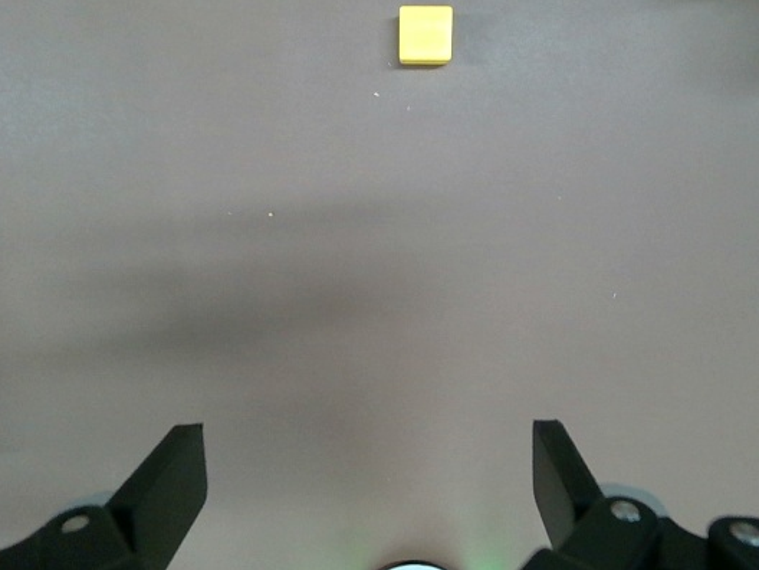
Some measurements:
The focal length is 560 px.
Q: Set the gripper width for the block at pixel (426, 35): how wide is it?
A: About 2.0in.
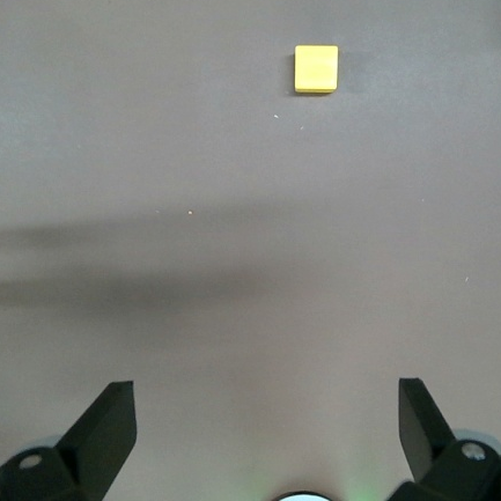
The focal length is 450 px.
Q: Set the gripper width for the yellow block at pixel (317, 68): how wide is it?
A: About 2.0in.
